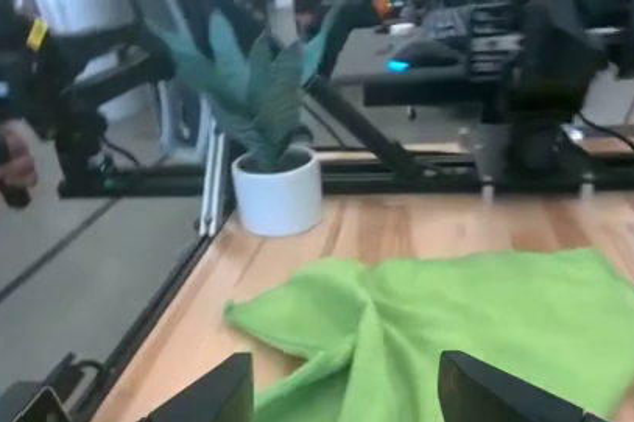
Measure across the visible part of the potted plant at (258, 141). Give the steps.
Real size: about 18.8 cm
Opposite edges: (250, 50), (267, 235)
Size in pixels = sqrt((267 - 250)^2 + (235 - 50)^2) = 186 px
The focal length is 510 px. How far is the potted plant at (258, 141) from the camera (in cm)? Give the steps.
Distance = focal length * real size / size in pixels = 510 * 18.8 / 186 = 51.5 cm
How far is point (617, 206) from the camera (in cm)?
54.2
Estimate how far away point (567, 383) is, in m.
0.329
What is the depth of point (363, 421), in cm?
32.8
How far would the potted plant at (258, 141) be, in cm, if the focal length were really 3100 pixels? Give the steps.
Distance = focal length * real size / size in pixels = 3100 * 18.8 / 186 = 313.3 cm
